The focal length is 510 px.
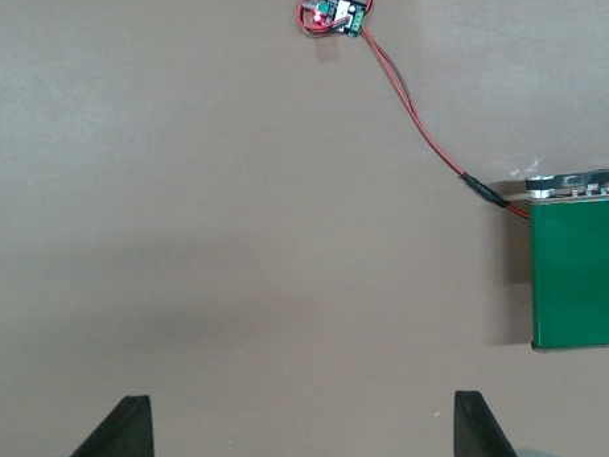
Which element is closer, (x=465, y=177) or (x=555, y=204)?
(x=555, y=204)

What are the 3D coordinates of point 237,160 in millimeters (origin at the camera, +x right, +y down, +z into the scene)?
(-73, -75, 564)

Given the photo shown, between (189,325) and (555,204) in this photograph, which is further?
(189,325)

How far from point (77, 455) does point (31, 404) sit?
1.959ft

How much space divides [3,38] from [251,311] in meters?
0.397

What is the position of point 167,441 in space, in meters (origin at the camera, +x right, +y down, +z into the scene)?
(-0.163, 0.254, 0.628)

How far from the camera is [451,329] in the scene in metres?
0.580

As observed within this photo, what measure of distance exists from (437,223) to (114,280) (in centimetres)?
37.1

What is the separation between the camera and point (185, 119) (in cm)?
56.0

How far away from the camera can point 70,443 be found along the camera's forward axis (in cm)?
63.7

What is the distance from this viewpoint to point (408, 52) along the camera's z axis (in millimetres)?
532

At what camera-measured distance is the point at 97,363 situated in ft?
2.023

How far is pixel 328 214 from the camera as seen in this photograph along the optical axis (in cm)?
56.7

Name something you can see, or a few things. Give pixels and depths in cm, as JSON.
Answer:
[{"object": "small circuit board", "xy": [337, 13], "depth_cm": 52.2}]

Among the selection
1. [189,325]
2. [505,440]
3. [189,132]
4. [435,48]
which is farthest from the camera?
[189,325]

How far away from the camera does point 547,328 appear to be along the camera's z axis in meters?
0.503

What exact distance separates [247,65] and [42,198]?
27.3cm

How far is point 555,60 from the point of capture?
20.51 inches
